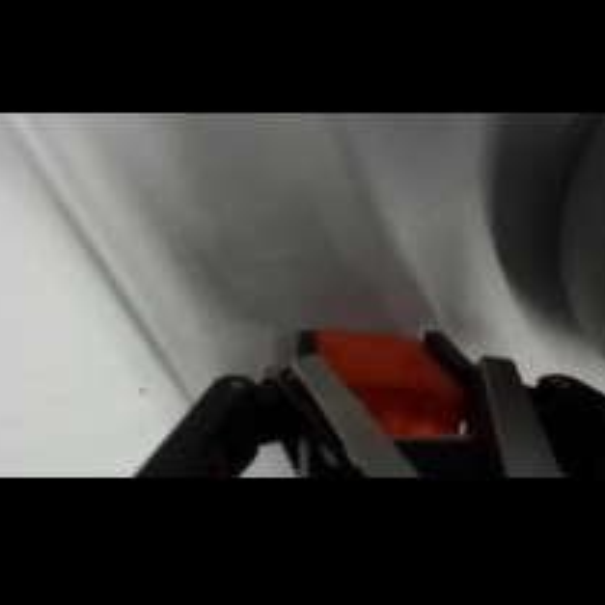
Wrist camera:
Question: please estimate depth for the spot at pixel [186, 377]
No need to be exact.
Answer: In camera coordinates, the spot at pixel [186, 377] has a depth of 18 cm.

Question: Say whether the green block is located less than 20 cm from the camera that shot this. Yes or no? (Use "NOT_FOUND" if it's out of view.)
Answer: NOT_FOUND

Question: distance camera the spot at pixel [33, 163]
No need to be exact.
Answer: Relative to the camera, the spot at pixel [33, 163] sits at a depth of 16 cm.

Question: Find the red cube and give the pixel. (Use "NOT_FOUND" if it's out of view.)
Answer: [389, 383]

